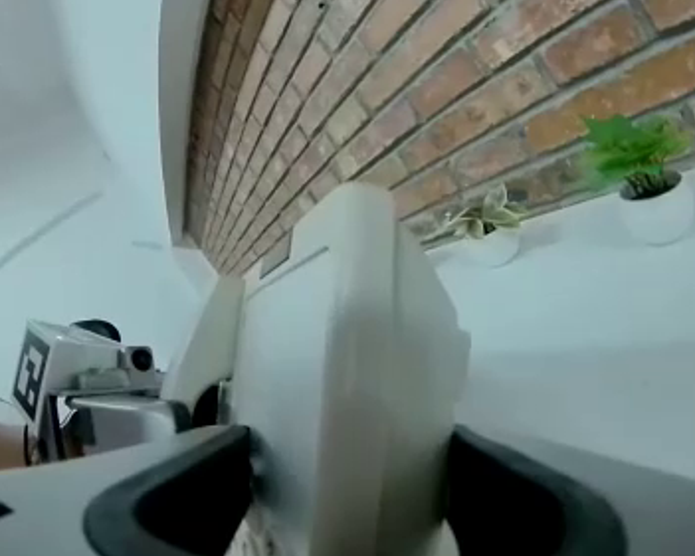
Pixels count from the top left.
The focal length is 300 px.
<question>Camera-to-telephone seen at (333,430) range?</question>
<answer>6.0 cm</answer>
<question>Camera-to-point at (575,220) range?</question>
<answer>28.2 cm</answer>
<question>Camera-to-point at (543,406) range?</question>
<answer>15.2 cm</answer>
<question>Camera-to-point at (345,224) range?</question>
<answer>7.2 cm</answer>
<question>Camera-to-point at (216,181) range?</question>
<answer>104.3 cm</answer>
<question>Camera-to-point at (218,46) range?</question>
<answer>56.5 cm</answer>
